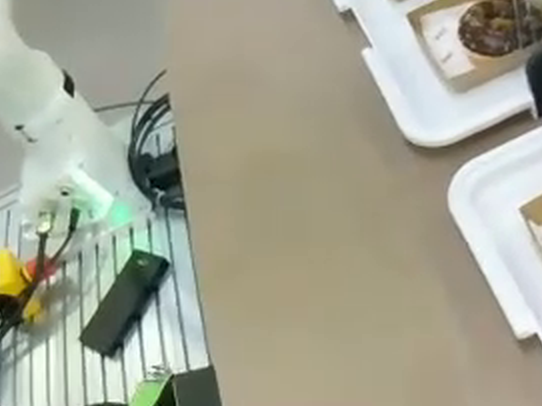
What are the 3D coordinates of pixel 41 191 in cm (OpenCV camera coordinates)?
(-33.6, -1.7, 102.5)

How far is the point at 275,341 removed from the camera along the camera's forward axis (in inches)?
25.25

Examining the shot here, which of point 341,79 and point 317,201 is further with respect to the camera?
point 341,79

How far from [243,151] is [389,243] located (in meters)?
0.23

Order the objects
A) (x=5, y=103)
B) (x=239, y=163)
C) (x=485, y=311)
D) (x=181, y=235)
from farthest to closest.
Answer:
1. (x=181, y=235)
2. (x=5, y=103)
3. (x=239, y=163)
4. (x=485, y=311)

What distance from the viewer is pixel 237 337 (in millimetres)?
661

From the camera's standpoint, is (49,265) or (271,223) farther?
(49,265)

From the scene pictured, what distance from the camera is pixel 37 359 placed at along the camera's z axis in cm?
96.4

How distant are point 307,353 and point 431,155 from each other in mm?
228

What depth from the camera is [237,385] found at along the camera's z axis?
0.63 m

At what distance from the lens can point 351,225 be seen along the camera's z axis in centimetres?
68.3

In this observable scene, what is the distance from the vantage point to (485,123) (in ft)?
2.15

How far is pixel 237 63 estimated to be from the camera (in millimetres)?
924

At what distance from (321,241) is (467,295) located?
0.522 feet

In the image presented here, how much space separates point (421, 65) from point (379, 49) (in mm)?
66

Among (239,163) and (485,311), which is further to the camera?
(239,163)

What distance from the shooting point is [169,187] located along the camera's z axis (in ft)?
3.40

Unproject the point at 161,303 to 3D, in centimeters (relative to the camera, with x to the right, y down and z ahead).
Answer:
(-14.4, 12.9, 93.2)

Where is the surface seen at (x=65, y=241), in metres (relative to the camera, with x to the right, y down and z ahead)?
(-0.296, 0.055, 1.016)

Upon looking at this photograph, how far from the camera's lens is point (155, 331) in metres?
0.90

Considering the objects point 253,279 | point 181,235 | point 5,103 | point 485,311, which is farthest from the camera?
point 181,235

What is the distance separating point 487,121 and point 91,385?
584mm

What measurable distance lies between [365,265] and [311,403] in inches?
5.36
